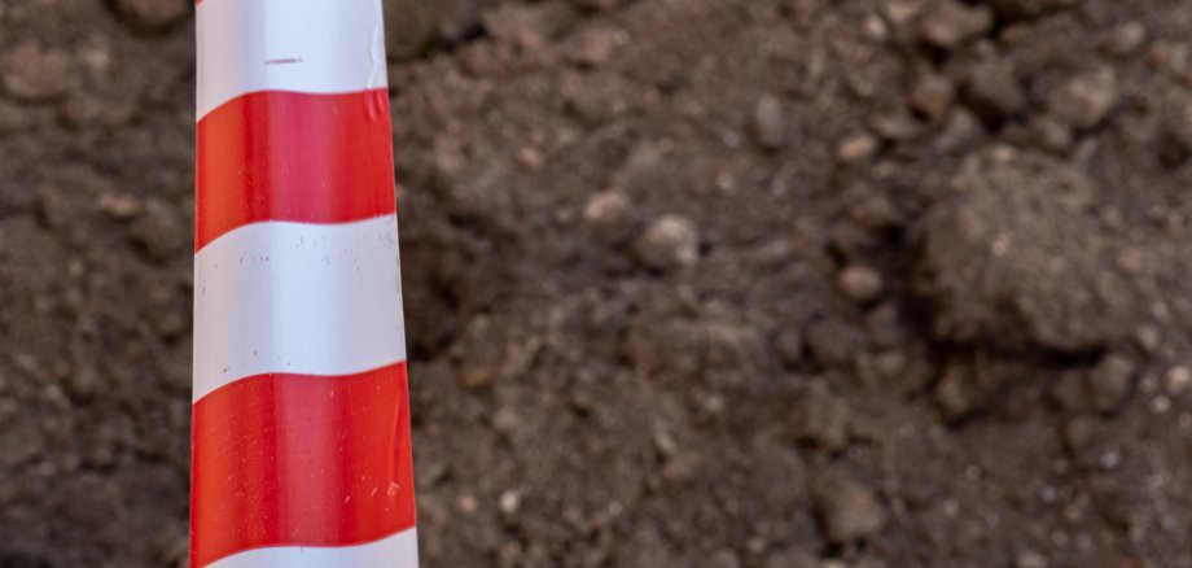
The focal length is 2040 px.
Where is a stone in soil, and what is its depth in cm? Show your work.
Position in the image: (1024, 260)
Opposite edges: (951, 184), (1117, 340)
Apparent span = sqrt((1117 - 951)^2 + (340 - 184)^2) = 228 px
Actual span ≈ 10.7 cm
Distance = focal length * actual span / apparent span = 2040 * 10.7 / 228 = 95.7 cm
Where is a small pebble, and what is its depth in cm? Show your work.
Position in the image: (1085, 99)
Opposite edges: (1051, 114), (1116, 83)
Apparent span = sqrt((1116 - 1051)^2 + (114 - 83)^2) = 72 px
Actual span ≈ 3.6 cm
Distance = focal length * actual span / apparent span = 2040 * 3.6 / 72 = 102.0 cm
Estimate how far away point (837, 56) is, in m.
1.067
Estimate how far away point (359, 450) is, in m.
0.685
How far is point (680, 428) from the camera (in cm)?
96.0
